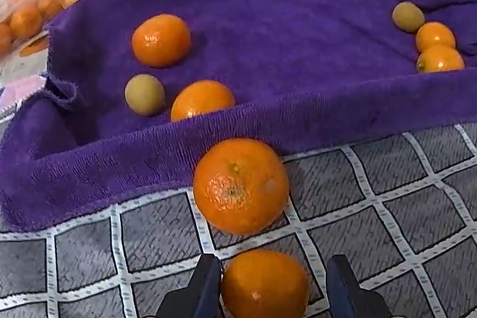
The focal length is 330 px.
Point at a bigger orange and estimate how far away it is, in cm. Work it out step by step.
Pixel: (241, 186)
Opposite edges: (214, 146), (267, 226)
Apparent size = sqrt((267 - 214)^2 + (226 - 146)^2) = 96 px
Actual size: about 4.0 cm
Depth = focal length * actual size / apparent size = 330 * 4.0 / 96 = 13.8 cm
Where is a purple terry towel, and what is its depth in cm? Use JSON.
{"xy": [303, 40], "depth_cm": 23.1}
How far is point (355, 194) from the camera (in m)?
0.163
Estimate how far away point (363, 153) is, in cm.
17.2
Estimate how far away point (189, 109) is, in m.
0.151
